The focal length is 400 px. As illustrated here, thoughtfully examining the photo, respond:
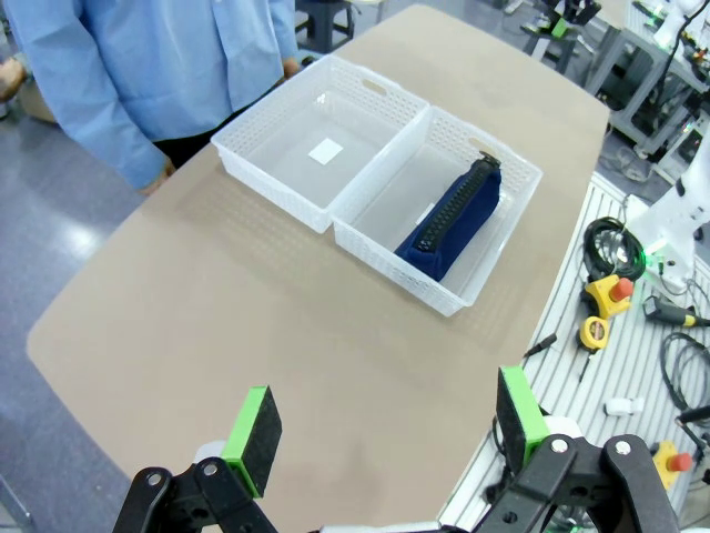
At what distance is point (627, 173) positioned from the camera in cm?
197.5

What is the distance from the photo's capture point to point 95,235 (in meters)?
1.499

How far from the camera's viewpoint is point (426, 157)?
0.666 m

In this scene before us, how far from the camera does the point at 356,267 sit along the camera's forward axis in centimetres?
56.0

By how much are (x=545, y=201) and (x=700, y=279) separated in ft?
2.086

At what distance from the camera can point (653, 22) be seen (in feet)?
5.064

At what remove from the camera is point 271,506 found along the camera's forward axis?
0.412 m

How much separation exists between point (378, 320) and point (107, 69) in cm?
55.7

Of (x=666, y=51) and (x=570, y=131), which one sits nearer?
(x=570, y=131)

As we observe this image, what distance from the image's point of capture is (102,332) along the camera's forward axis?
473 mm

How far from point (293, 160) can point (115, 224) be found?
131.3 cm

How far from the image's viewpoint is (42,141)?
1.701 metres

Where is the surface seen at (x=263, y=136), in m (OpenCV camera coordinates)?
(-0.155, -0.228, 0.628)

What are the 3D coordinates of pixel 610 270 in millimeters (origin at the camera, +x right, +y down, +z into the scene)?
(548, -8, 753)

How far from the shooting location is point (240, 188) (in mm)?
596

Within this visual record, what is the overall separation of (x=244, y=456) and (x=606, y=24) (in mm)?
4217

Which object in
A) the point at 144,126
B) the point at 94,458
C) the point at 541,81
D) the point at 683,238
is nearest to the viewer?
the point at 144,126

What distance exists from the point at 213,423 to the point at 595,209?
925mm

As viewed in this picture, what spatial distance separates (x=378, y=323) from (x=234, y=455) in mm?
427

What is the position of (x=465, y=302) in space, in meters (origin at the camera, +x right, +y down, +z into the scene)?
(0.129, 0.034, 0.470)

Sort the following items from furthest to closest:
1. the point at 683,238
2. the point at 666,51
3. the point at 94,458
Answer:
the point at 666,51
the point at 94,458
the point at 683,238

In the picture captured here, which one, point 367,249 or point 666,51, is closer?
point 367,249

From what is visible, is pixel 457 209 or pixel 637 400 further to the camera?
pixel 637 400
